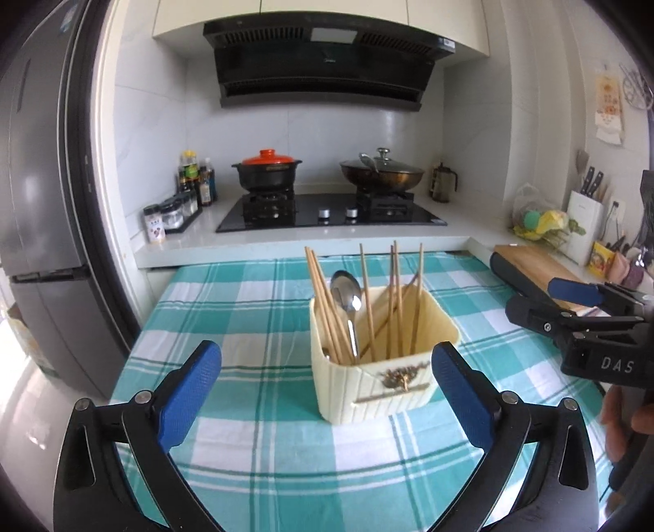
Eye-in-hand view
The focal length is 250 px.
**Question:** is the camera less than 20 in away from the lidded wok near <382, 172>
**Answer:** No.

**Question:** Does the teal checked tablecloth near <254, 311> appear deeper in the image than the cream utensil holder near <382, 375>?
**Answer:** Yes.

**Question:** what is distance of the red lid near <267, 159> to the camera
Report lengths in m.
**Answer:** 0.776 m.

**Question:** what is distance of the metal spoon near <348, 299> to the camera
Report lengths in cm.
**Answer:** 32.3 cm.

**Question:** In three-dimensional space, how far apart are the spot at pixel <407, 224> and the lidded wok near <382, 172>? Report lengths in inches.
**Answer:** 7.2 in.

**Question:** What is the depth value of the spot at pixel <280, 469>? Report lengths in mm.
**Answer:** 222 mm.

